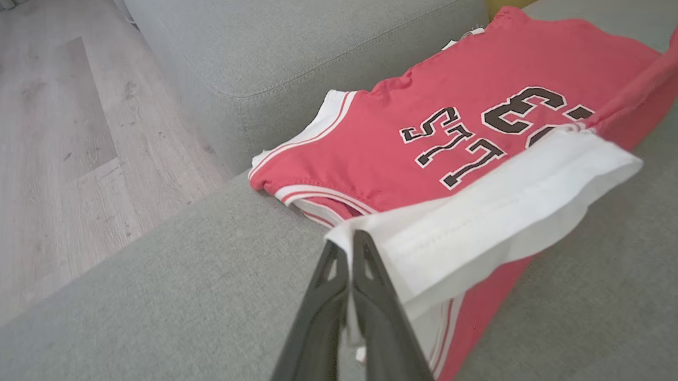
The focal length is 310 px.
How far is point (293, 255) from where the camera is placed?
0.751ft

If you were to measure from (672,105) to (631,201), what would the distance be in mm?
133

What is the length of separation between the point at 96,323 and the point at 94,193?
81.3 centimetres

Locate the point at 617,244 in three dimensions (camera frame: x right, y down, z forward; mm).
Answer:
(182, 35, 191)

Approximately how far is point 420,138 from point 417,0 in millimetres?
388

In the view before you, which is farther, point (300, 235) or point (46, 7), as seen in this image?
point (46, 7)

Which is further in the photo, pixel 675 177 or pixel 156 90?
pixel 156 90

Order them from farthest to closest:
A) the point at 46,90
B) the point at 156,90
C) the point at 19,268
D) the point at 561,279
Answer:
the point at 46,90, the point at 156,90, the point at 19,268, the point at 561,279

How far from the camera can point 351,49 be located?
1.635ft

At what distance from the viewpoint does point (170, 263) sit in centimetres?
25.3

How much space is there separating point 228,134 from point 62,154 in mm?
880

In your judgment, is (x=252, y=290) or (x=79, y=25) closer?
(x=252, y=290)

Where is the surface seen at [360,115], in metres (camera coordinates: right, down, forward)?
(0.022, -0.076, 0.324)

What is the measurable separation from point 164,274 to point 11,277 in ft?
2.73

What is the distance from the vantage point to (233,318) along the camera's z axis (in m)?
0.20

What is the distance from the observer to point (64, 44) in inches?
62.83

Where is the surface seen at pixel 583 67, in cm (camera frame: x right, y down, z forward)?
(24.3, -12.3, 30.5)

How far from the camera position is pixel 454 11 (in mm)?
564

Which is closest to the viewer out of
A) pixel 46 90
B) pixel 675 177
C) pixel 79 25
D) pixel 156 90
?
pixel 675 177

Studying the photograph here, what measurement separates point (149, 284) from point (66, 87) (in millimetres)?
1516

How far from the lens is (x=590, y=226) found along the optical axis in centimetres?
20.1

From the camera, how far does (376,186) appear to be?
0.25 m

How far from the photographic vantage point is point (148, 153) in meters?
0.94
